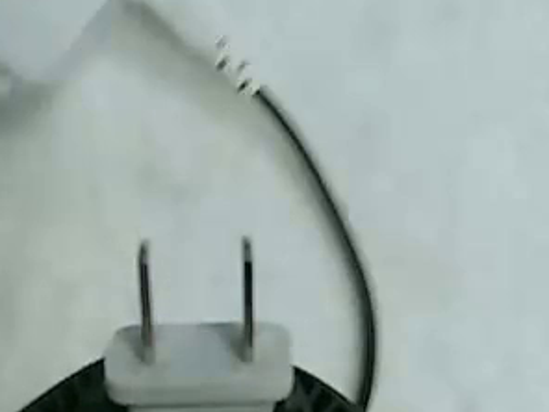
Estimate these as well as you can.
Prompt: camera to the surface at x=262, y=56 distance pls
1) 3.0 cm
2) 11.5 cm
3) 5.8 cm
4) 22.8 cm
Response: 4) 22.8 cm

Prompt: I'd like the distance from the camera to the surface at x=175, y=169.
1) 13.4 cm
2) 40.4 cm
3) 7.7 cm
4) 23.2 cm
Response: 4) 23.2 cm

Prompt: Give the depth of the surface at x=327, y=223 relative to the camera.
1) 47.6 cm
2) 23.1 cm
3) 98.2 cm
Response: 2) 23.1 cm

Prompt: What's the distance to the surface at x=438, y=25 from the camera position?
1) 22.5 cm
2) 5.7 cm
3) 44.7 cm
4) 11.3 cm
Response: 1) 22.5 cm

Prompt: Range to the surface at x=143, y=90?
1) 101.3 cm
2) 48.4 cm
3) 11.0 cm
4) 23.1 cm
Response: 4) 23.1 cm

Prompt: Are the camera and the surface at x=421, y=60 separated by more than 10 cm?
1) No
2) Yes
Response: 2) Yes

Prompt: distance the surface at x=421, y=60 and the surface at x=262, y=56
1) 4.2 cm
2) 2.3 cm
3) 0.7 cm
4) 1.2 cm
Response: 1) 4.2 cm

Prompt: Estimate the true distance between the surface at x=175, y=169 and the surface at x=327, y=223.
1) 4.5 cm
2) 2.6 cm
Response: 1) 4.5 cm

